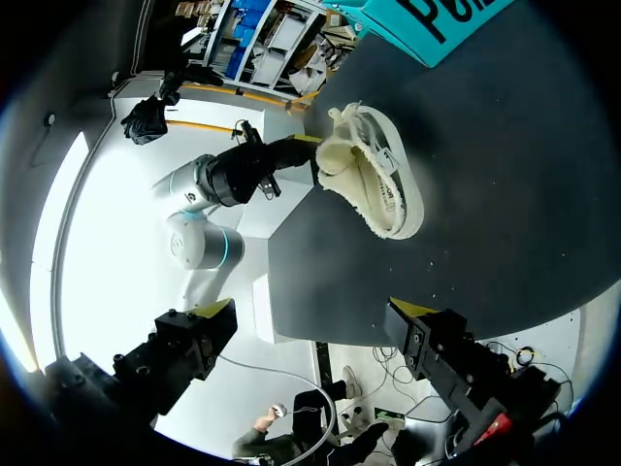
**Question:** What is the direct line distance between the spot at (388, 207) and the spot at (366, 256)? Use cm. No need to be exact.
**Answer:** 11 cm

**Question:** Can you tell how far the spot at (388, 207) is from the camera? Use cm. No need to be exact.
**Answer:** 26 cm

**Question:** Depth of the spot at (406, 182) from the viewer? Use cm. No need to be exact.
**Answer:** 25 cm

**Question:** Quick one: the spot at (241, 337) nearer the lens than the spot at (389, 342)? True or false?
**Answer:** False

**Question:** Tell me the distance from the viewpoint to the spot at (298, 322). Use cm. No need to be exact.
**Answer:** 54 cm

**Question:** Please tell me the depth of the spot at (366, 256) as seen from the camera. Use cm. No need to be exact.
**Answer:** 34 cm

**Question:** How much distance separates the camera from the spot at (392, 98)? Use cm. No need to be exact.
**Answer:** 29 cm

